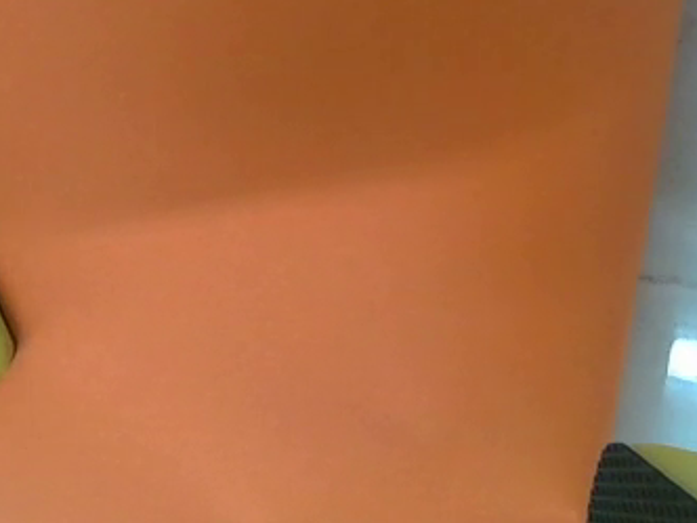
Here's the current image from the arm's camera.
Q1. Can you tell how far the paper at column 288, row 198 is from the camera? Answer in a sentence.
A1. The paper at column 288, row 198 has a depth from the camera of 0.119 metres.

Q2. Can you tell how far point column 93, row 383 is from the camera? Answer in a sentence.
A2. Point column 93, row 383 has a depth from the camera of 0.129 metres.

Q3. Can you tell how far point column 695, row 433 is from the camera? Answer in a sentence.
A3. Point column 695, row 433 has a depth from the camera of 0.141 metres.

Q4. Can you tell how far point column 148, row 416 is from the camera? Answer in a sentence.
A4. Point column 148, row 416 has a depth from the camera of 0.132 metres.

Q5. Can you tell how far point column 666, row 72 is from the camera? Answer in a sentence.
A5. Point column 666, row 72 has a depth from the camera of 0.116 metres.

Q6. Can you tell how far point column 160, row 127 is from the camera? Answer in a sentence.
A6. Point column 160, row 127 has a depth from the camera of 0.114 metres.

